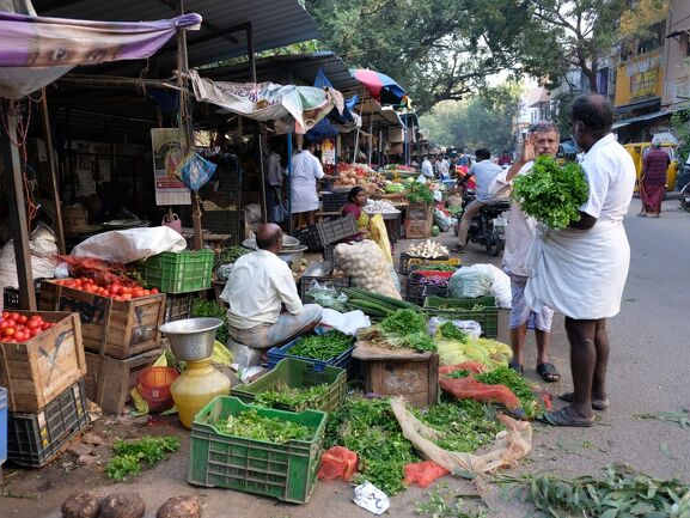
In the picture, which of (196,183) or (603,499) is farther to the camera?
(196,183)

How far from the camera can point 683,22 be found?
26.6 m

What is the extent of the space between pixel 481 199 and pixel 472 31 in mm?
21081

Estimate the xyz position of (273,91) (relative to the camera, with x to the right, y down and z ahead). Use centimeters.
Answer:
(-92, -215, 736)

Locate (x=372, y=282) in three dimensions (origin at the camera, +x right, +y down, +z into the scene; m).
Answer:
(0.34, 0.29, 7.04)

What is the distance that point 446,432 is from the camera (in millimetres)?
4105

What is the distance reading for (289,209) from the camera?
10514 millimetres

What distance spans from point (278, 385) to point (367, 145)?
1867 cm

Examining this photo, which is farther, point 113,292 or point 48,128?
point 48,128

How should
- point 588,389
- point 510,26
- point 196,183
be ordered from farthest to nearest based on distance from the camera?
point 510,26, point 196,183, point 588,389

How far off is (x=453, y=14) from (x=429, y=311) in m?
26.5

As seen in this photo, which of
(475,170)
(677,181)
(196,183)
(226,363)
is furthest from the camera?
(677,181)

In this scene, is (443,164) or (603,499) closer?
(603,499)

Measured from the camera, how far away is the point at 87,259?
539 cm

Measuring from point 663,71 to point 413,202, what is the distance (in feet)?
73.0

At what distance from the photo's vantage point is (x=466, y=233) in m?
11.9

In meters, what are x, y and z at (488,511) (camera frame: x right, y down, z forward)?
(0.82, 1.44, 3.28)

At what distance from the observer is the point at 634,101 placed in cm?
3196

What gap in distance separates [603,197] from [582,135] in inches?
20.0

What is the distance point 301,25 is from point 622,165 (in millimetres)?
6107

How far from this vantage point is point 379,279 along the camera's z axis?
23.3ft

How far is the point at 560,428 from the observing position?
4.27m

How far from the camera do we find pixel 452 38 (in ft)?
103
